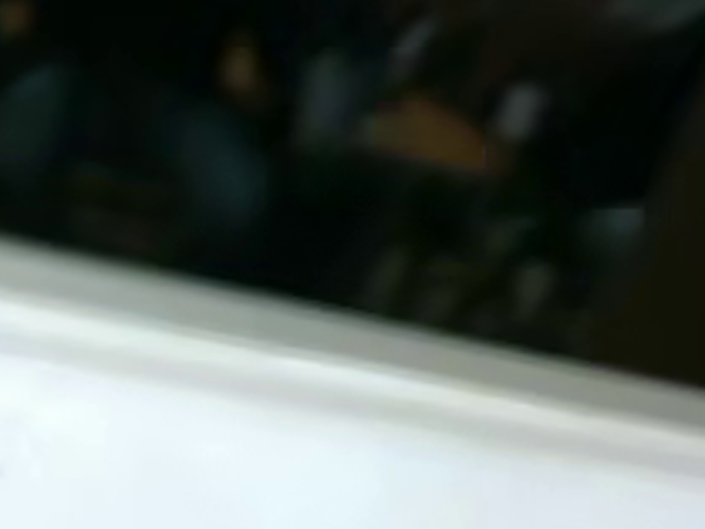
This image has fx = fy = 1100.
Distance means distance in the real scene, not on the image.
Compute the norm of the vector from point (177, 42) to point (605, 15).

21.0 cm

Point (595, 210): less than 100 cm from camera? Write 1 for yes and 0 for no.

1

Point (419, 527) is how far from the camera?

54.9 cm

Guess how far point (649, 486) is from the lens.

57.8 cm

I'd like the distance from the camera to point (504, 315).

59.8 cm

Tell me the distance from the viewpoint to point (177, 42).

50.3 cm

